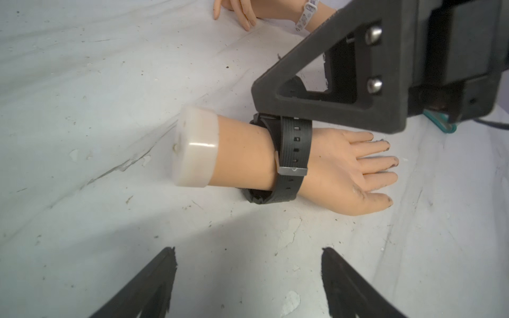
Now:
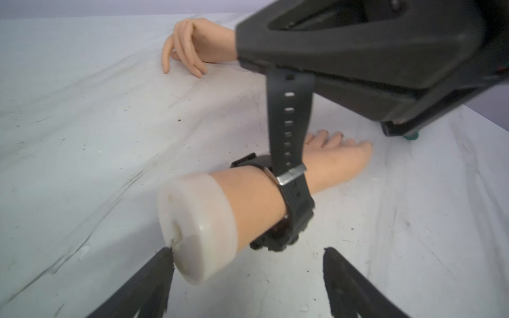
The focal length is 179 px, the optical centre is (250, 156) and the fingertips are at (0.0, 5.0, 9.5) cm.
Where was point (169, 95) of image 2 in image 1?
[217, 42]
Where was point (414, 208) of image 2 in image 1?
[439, 192]
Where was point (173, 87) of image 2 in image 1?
[222, 35]
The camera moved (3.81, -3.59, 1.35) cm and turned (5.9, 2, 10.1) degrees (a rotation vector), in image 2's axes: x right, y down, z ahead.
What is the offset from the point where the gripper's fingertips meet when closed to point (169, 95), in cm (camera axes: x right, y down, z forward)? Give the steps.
Same point in image 1: (217, 42)
Lens distortion: small, but non-square pixels can throw off triangulation
Depth ≈ 26.7 cm
Right of the camera ≈ -12.1 cm
Down from the camera ≈ -8.5 cm
Offset = (right, down, depth) - fingertips = (-12.1, -8.5, 26.7) - (0.0, 5.0, 9.5) = (-12.1, -13.5, 17.2) cm
If I closed now, would that point be between the fingertips? no
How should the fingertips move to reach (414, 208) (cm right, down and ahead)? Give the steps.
Same point in image 1: (439, 192)
Lens distortion: small
Corrected for the turn = (439, 192) rotated by (-5.9, -2, -10.1) degrees = (434, 177)
Disparity in y = 177 - 208 = -31 px
Pixels from centre = 177 - 156 = 21 px
Depth = (focal length * move down - pixels from centre * move ahead) / disparity = (179 * (-3.59) - 21 * 1.35) / (-31) = (-642.61 - 28.35) / (-31) = -670.96 / (-31) = 21.6 cm
Right of the camera ≈ 19.9 cm
Down from the camera ≈ 5.8 cm
Offset = (right, down, depth) - fingertips = (19.9, 5.8, 21.6) - (0.0, 5.0, 9.5) = (19.9, 0.8, 12.1) cm
If I closed now, would that point be between the fingertips? no
